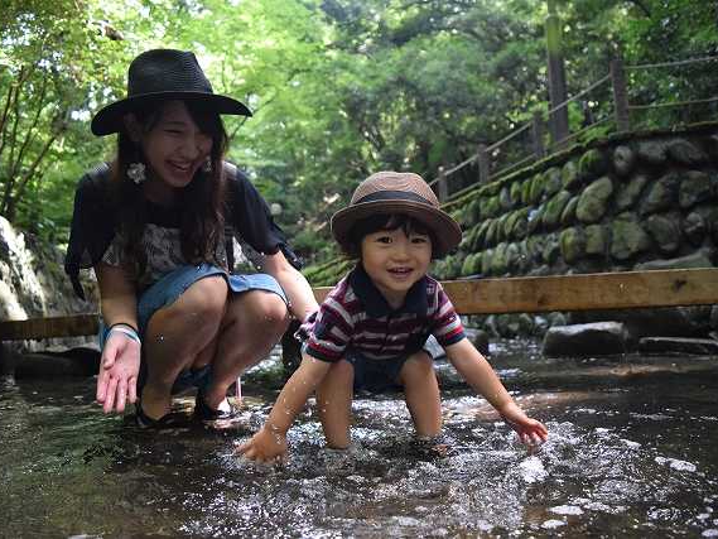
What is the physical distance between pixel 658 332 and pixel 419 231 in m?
4.71

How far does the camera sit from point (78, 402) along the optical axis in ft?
12.2

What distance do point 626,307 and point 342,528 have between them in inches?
118

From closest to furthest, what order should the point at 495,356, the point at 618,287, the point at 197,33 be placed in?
the point at 618,287 < the point at 495,356 < the point at 197,33

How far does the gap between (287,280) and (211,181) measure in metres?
0.53

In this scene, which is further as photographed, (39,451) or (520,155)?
(520,155)

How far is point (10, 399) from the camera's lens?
3.94 meters

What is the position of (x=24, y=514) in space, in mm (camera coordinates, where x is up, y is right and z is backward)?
(-544, -742, -1493)

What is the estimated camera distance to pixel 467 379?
2174 mm

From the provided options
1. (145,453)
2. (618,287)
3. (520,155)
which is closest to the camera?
(145,453)

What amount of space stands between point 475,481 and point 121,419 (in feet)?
6.02

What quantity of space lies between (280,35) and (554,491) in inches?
506

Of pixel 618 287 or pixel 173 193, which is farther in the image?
pixel 618 287

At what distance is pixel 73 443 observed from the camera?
2.39 m

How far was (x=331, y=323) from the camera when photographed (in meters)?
2.10

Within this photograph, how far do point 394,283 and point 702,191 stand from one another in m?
5.54

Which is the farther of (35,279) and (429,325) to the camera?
(35,279)

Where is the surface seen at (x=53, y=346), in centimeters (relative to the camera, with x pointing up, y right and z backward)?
(-94, -374, -823)

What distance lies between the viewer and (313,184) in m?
21.3

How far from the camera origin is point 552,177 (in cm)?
845

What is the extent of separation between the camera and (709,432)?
2.08m

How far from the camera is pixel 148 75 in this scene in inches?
94.0

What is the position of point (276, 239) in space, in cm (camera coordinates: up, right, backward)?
(13, -35, -282)
